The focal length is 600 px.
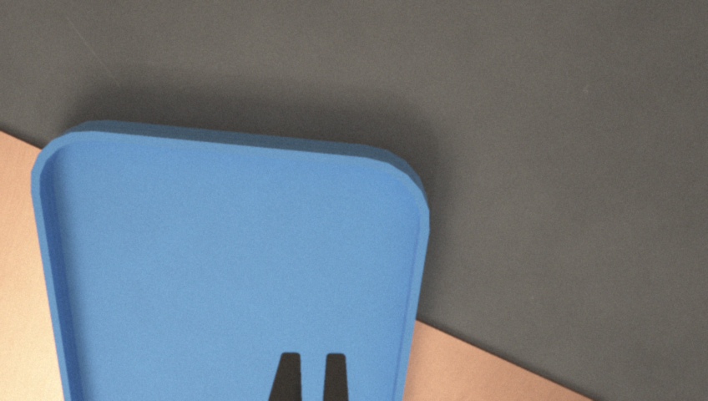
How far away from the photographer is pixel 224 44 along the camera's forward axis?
0.230 m

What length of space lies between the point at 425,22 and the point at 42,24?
14.5 cm

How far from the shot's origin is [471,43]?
8.89 inches

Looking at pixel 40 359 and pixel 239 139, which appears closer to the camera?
pixel 239 139

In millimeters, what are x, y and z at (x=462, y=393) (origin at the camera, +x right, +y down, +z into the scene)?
(54, 95, 295)

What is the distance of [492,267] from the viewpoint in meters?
0.267

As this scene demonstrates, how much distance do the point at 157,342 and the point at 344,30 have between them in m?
0.170

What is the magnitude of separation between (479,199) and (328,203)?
0.064m

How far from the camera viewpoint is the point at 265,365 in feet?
0.949

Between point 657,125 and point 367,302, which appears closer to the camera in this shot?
point 657,125

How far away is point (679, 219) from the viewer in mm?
253

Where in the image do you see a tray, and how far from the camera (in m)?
(225, 261), 0.265 m

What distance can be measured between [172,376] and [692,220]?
0.248m

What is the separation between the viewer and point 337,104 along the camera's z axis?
0.781ft

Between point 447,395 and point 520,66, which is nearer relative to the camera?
point 520,66

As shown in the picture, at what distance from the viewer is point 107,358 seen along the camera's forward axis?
292 millimetres

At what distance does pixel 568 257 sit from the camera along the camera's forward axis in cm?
26.3

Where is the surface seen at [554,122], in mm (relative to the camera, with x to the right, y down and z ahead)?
(79, -31, 237)
